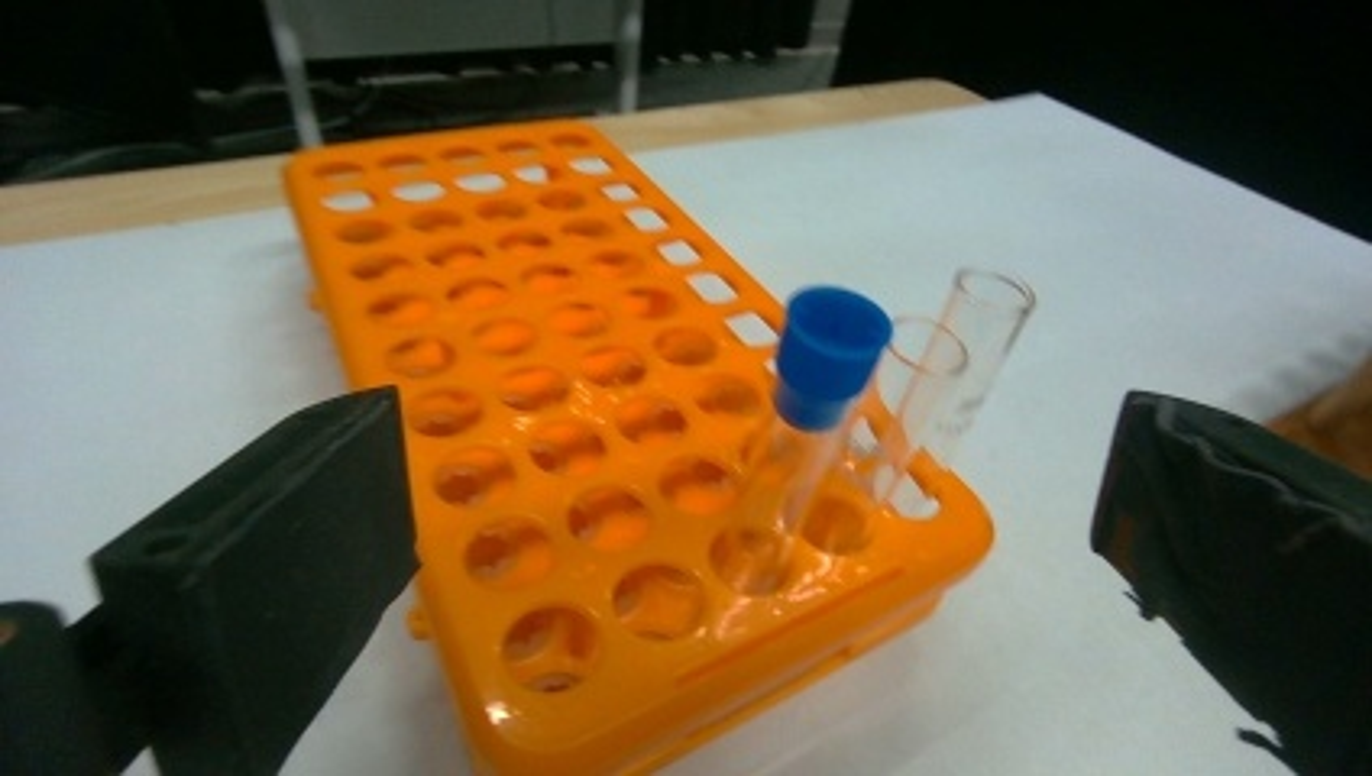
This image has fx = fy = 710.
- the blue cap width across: 0.6 inches
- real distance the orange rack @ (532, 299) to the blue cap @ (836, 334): 4.9 inches
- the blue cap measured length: 0.9 inches
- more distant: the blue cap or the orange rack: The orange rack
